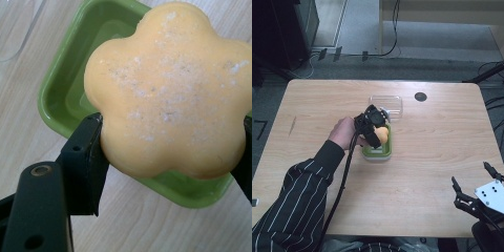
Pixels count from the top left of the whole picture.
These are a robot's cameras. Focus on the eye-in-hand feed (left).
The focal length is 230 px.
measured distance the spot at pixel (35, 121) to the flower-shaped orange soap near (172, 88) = 146 millimetres.
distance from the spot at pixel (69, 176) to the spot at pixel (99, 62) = 39 millimetres.
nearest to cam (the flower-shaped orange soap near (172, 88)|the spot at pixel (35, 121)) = The flower-shaped orange soap near (172, 88).
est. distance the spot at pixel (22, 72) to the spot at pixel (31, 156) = 68 millimetres.
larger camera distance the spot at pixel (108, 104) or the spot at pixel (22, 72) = The spot at pixel (22, 72).
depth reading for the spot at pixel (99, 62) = 77 millimetres.
